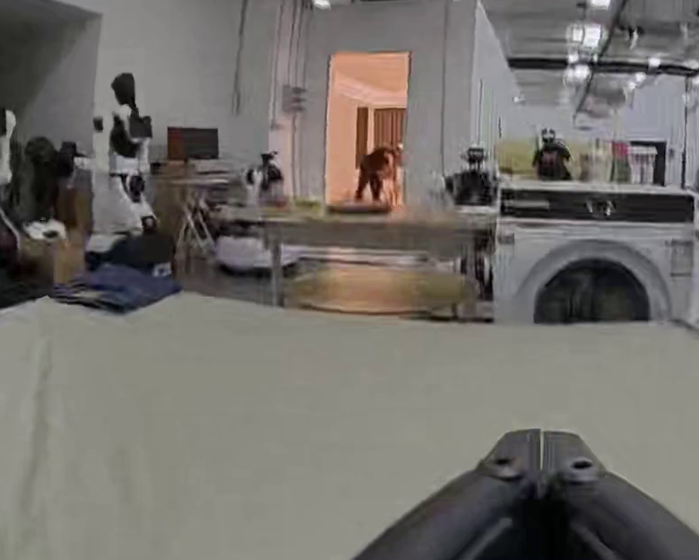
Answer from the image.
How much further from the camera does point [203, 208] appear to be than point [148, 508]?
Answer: 4.08m
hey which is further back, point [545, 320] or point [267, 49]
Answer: point [267, 49]
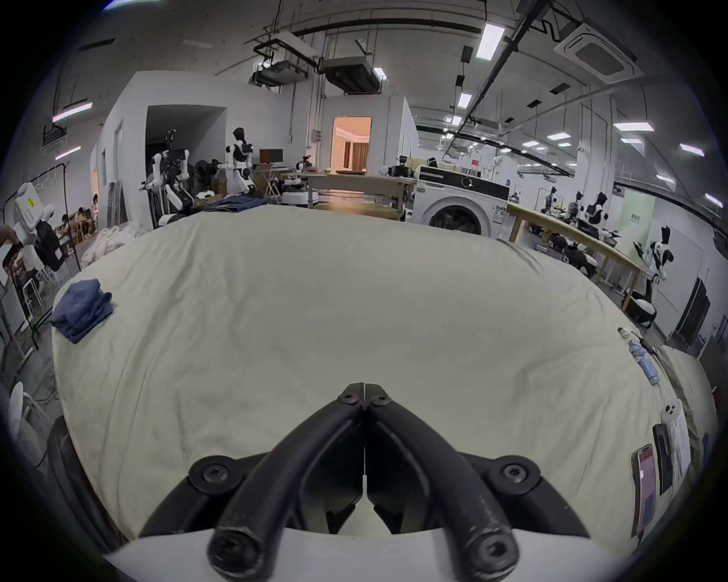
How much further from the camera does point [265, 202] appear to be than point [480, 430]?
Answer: 0.89m
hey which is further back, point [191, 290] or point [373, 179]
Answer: point [373, 179]
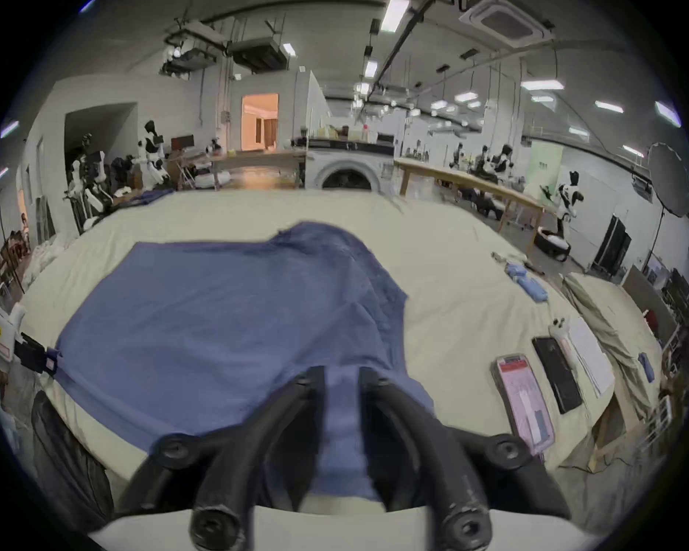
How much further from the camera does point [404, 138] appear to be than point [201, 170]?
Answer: 3.49m
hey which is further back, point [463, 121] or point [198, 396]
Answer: point [463, 121]
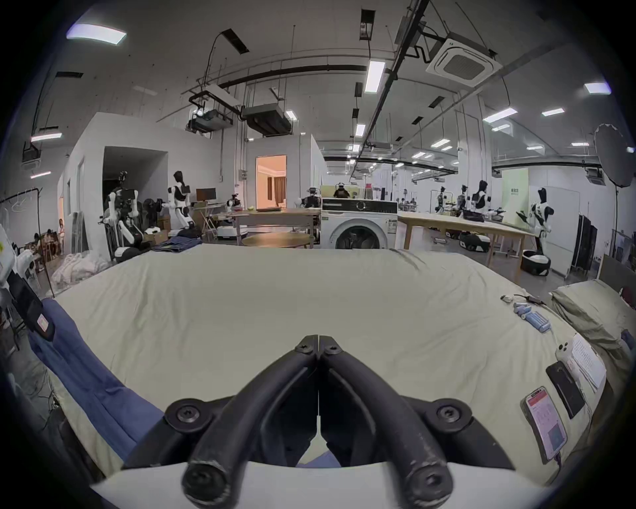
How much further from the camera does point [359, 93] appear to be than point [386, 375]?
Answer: 5.19m
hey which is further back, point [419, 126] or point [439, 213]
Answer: point [419, 126]
